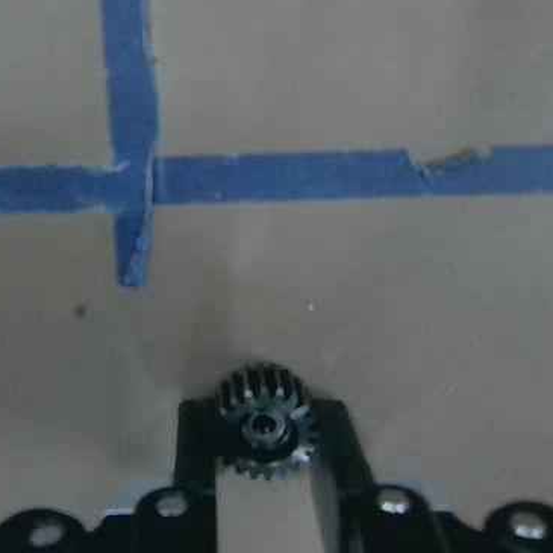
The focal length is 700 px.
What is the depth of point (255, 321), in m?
0.151
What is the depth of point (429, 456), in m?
0.159
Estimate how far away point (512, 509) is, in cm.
10.8
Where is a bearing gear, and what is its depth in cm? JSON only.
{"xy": [268, 428], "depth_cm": 14.4}
